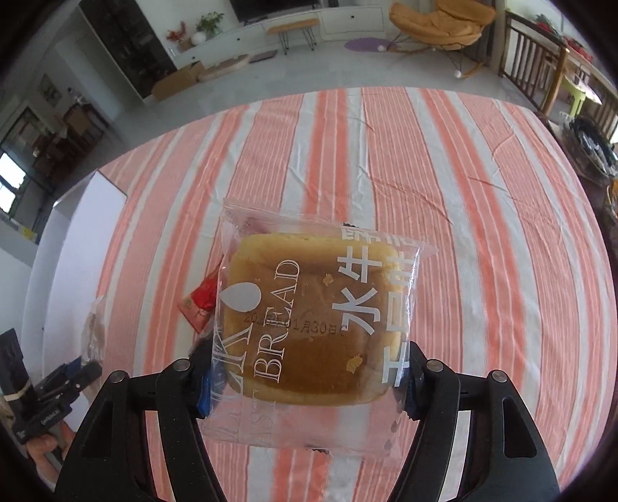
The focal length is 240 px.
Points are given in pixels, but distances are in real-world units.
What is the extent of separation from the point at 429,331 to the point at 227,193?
0.288m

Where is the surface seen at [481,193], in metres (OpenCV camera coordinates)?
(0.207, -0.072, 0.219)

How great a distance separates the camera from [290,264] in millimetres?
99

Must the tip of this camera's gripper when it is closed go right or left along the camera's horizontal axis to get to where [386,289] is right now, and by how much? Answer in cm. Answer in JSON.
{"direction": "right", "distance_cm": 3.2}

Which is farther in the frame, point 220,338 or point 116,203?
point 116,203

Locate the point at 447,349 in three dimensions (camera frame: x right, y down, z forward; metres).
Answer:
(0.124, 0.083, 0.171)

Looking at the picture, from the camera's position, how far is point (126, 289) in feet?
0.931

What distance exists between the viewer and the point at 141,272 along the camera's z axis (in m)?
0.287

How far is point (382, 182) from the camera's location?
254 mm

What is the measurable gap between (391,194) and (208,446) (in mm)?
340

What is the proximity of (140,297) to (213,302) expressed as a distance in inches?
5.83

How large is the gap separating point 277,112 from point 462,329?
413mm

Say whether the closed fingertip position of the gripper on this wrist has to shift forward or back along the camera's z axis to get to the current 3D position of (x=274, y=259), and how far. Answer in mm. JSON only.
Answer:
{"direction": "back", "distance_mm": 29}

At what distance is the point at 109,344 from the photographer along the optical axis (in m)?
0.253

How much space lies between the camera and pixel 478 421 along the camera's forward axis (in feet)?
0.167

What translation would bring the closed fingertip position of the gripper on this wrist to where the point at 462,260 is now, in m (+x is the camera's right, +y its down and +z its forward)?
(0.152, -0.030, 0.068)

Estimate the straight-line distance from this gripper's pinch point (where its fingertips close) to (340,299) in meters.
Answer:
0.044

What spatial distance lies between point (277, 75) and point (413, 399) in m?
2.098

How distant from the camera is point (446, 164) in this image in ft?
0.804

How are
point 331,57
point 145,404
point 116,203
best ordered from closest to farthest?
1. point 145,404
2. point 116,203
3. point 331,57

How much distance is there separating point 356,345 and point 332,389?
2.0 cm

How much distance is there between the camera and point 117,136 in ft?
6.867

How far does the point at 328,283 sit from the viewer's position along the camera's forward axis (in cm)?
9.5

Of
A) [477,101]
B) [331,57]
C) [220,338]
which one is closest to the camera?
[220,338]

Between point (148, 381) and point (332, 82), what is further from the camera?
point (332, 82)

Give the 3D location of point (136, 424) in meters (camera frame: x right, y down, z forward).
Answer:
(-0.058, 0.058, 0.049)

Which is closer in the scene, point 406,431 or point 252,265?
point 252,265
